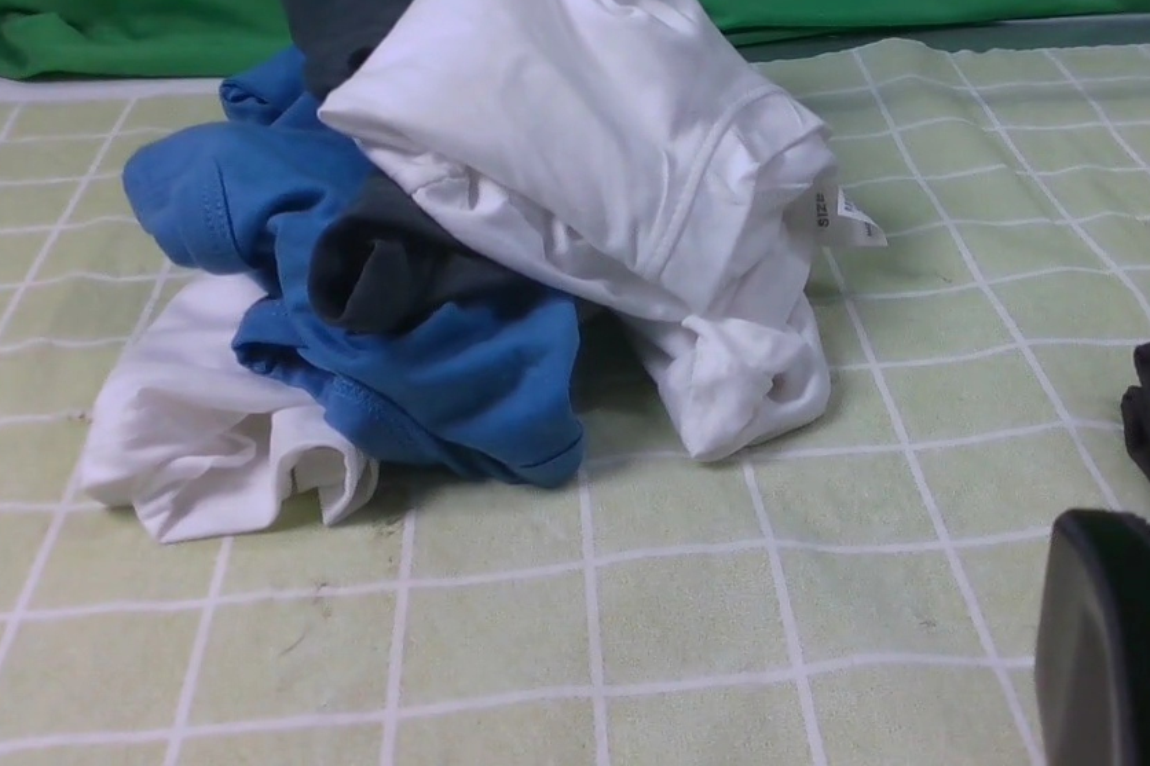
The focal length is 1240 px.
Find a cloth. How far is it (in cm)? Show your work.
Pixel: (212, 440)
Opposite edges: (108, 504), (288, 386)
Size in the image = sqrt((288 - 108)^2 + (504 - 386)^2) = 215 px
Physical size ≈ 5.6 cm
Depth = focal length * physical size / size in the image = 1240 * 5.6 / 215 = 32.3 cm
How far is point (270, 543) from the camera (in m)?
0.33
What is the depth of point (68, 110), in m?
0.56
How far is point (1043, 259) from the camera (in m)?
0.44
